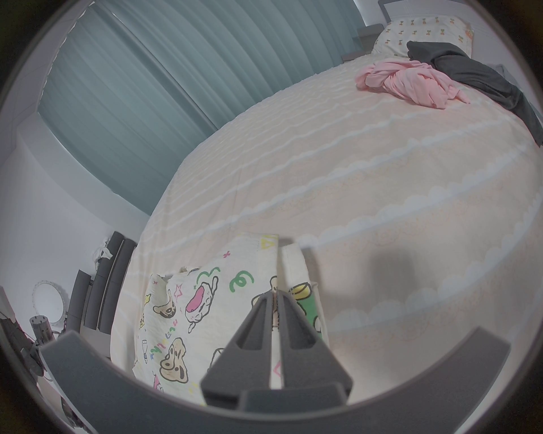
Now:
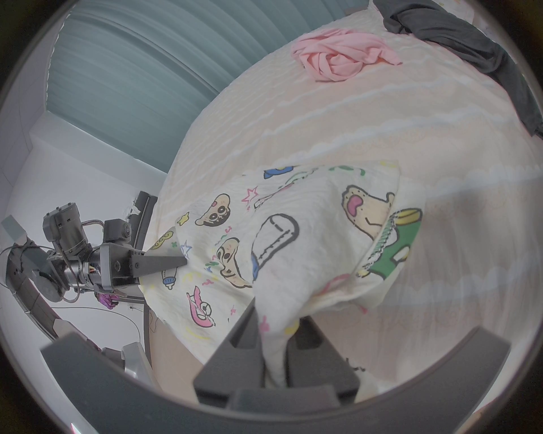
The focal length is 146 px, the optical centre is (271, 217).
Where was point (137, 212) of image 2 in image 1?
[109, 256]
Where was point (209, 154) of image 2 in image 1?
[261, 174]
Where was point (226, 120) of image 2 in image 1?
[269, 138]
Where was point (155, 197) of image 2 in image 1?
[132, 241]
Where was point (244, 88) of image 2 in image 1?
[272, 113]
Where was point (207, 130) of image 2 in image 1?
[224, 155]
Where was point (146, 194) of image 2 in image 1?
[121, 235]
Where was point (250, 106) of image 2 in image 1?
[317, 120]
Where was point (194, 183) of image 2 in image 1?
[241, 219]
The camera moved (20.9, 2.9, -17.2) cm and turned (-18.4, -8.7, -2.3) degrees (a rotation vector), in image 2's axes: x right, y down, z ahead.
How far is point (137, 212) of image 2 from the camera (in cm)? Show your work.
Same point in image 1: (109, 256)
Lens distortion: too large to triangulate
Depth ~ 162.1 cm
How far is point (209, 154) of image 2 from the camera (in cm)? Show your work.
Same point in image 1: (261, 174)
Lens distortion: too large to triangulate
Depth ~ 40.0 cm
